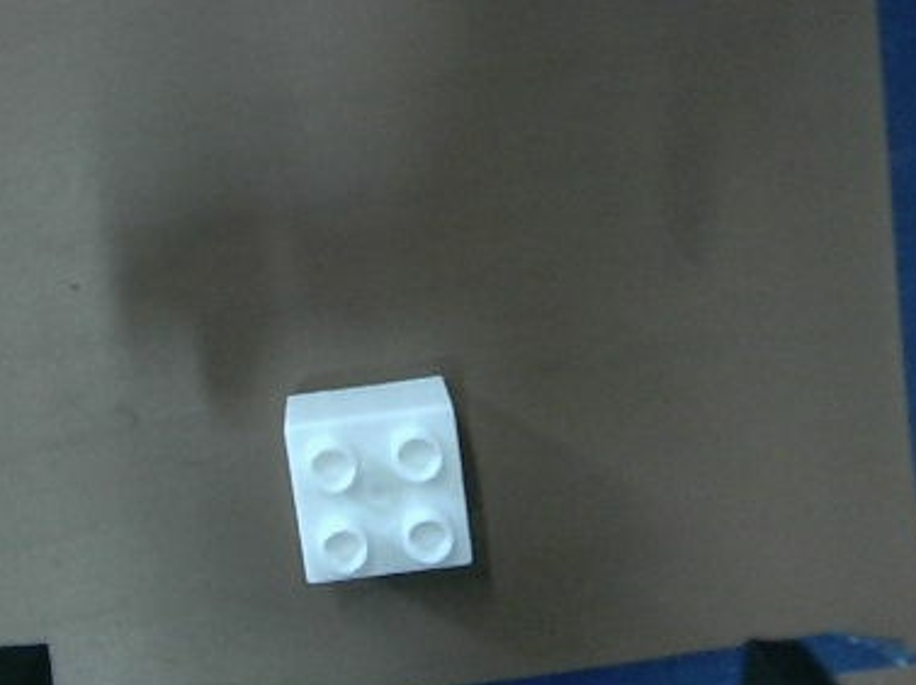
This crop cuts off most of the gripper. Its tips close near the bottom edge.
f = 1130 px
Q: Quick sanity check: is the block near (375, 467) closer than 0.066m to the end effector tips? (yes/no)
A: Yes
